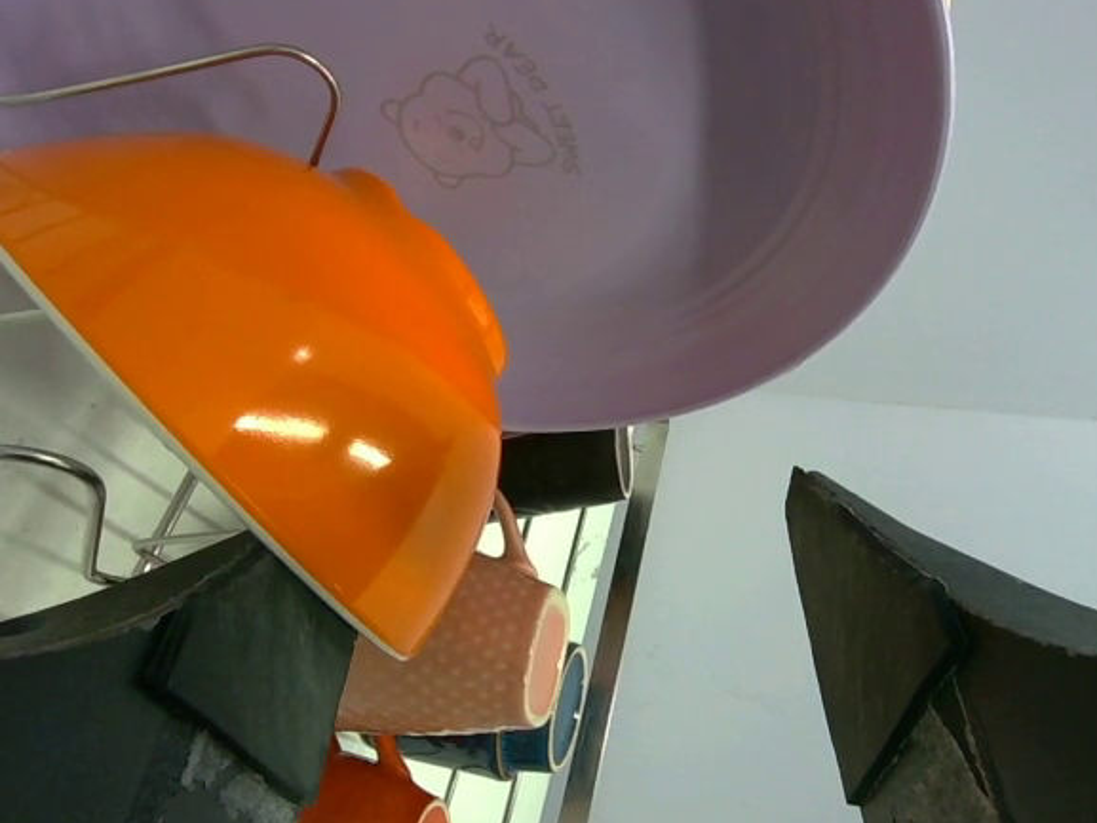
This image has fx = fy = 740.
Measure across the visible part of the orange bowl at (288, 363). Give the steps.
True size ≈ 8.4 cm
Edges: (114, 138), (482, 525)
Size in pixels = √((482 − 114)² + (525 − 138)²) = 534 px
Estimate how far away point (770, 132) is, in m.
0.158
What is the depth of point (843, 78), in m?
0.139
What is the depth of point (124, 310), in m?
0.091
